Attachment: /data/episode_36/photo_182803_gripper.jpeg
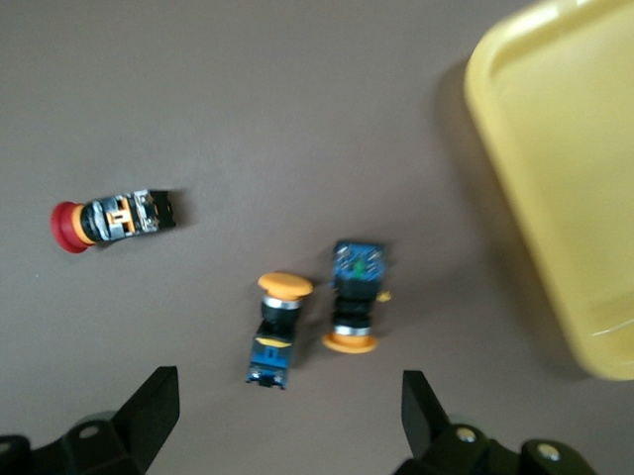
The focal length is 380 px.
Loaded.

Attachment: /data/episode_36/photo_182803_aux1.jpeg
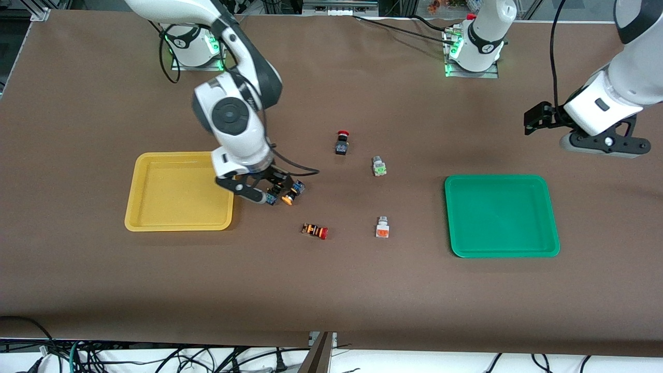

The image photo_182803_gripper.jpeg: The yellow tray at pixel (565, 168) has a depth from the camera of 0.28 m.
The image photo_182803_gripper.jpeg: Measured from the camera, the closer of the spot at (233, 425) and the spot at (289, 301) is the spot at (289, 301).
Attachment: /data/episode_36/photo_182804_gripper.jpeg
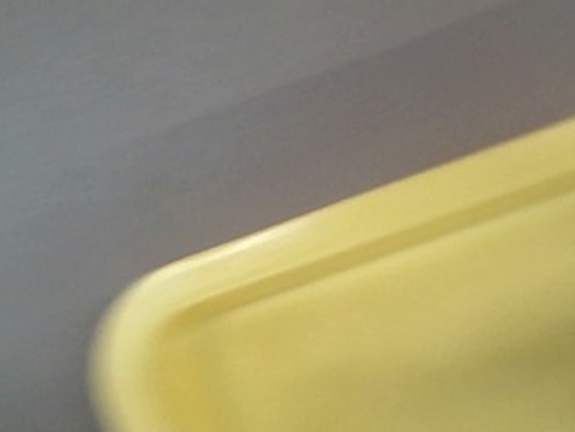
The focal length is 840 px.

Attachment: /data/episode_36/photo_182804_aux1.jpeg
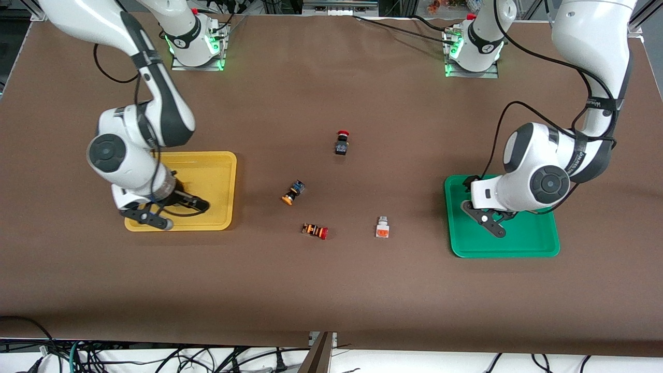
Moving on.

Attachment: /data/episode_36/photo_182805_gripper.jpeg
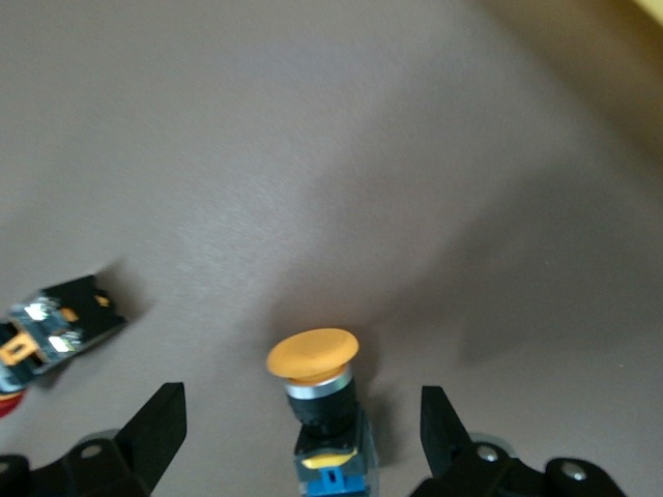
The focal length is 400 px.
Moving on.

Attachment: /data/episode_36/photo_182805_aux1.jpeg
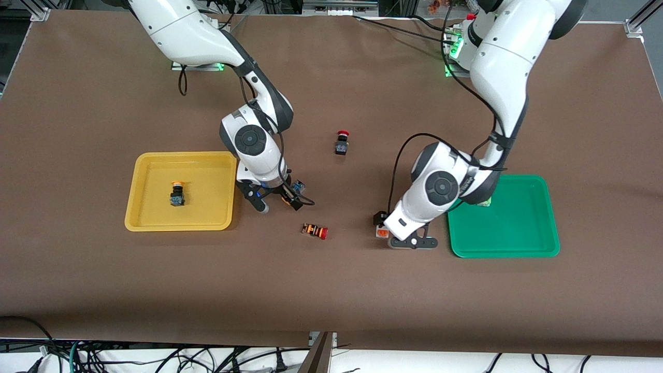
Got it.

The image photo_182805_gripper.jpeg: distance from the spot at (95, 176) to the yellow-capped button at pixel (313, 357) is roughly 0.13 m
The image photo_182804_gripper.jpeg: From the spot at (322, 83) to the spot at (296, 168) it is 0.03 m.
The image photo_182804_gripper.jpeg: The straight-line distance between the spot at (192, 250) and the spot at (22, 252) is 0.06 m.
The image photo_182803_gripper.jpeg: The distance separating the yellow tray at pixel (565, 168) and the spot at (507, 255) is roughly 0.08 m.
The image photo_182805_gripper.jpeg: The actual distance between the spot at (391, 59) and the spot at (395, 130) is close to 0.03 m.
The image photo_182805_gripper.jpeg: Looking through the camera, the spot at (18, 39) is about 0.18 m away.
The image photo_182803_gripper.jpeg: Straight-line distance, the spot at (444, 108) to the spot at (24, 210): 0.33 m.
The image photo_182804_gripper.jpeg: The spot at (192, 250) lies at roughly 0.29 m from the camera.
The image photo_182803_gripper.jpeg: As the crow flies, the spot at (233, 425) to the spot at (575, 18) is 0.39 m.
